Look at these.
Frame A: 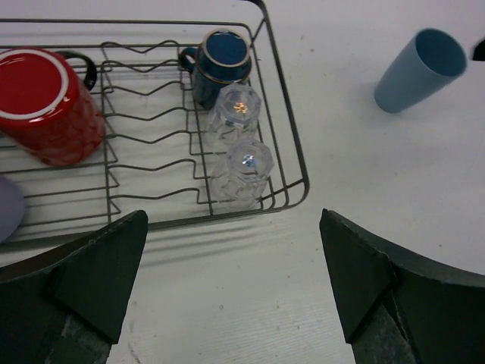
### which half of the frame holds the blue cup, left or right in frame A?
right

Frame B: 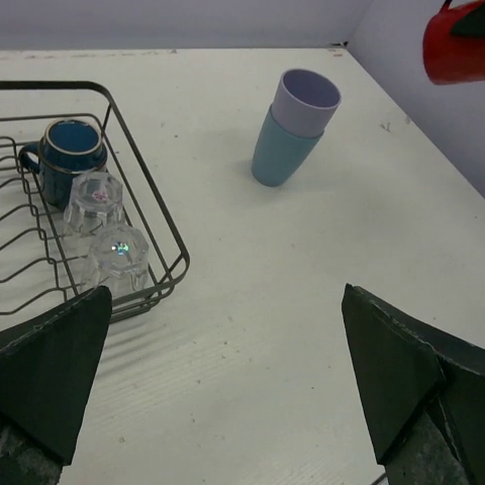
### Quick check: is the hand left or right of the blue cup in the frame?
right

